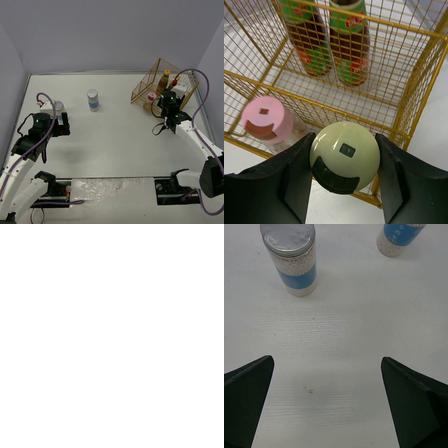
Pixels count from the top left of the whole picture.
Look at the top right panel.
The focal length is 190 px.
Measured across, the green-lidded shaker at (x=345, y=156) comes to 4.6 centimetres.
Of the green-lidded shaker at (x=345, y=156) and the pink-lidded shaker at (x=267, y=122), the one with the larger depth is the pink-lidded shaker.
